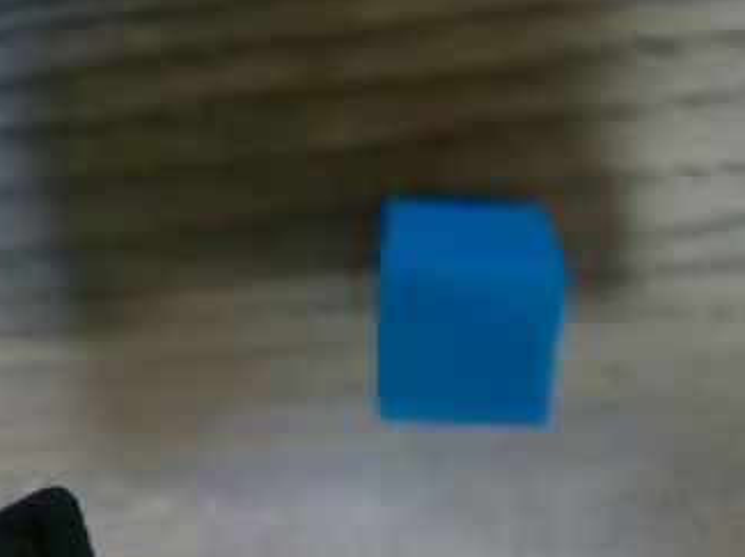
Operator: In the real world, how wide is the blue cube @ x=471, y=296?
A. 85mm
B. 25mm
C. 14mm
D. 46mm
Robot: B. 25mm
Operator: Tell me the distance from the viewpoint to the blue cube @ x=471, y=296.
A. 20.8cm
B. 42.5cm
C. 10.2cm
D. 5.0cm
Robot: C. 10.2cm
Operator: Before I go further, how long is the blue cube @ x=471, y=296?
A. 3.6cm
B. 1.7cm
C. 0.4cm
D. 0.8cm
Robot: A. 3.6cm
